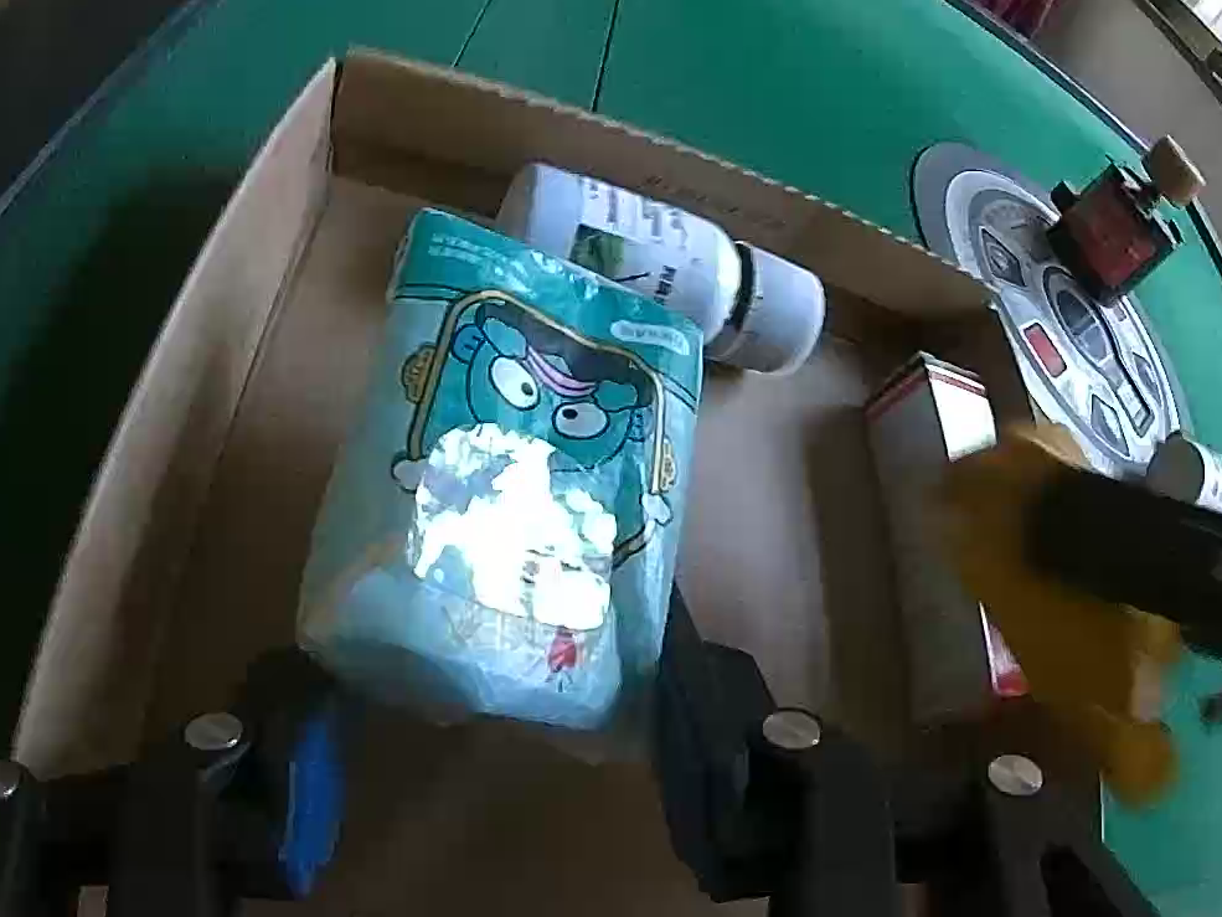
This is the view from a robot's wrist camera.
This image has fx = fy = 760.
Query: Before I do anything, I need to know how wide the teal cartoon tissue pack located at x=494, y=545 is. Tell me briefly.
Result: Something like 1.8 inches.
